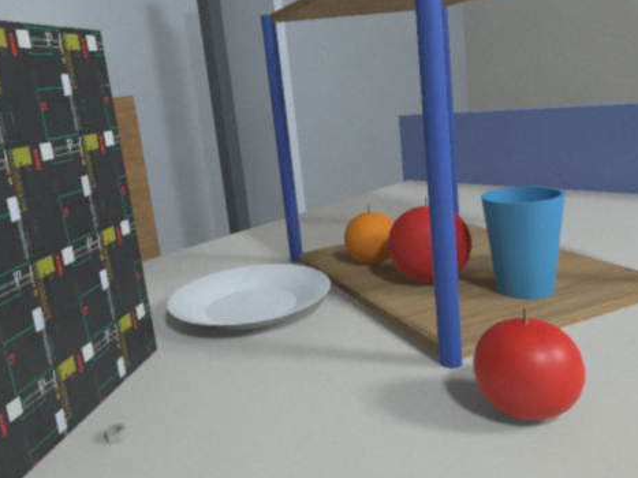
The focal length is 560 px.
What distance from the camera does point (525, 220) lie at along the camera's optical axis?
49.1 centimetres

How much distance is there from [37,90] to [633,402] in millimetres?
437

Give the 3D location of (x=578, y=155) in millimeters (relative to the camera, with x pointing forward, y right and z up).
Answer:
(920, 410, 135)

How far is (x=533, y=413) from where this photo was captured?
13.65 inches

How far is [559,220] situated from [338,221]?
437 millimetres

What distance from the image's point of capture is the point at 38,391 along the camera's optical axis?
1.188ft

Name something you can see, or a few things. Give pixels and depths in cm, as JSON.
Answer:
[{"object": "plate", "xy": [249, 295], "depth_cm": 60.9}, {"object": "cup", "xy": [523, 239], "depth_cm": 49.8}]

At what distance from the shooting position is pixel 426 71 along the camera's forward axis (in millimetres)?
377

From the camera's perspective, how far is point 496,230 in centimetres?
51.0

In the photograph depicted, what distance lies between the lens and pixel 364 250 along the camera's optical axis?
632 millimetres

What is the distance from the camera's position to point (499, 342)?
1.164ft

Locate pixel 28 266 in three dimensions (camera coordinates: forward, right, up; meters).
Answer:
(0.354, -0.189, -0.018)

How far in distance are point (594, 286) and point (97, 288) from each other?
1.423 ft

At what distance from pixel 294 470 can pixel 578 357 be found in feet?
0.592

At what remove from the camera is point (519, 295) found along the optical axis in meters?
0.520
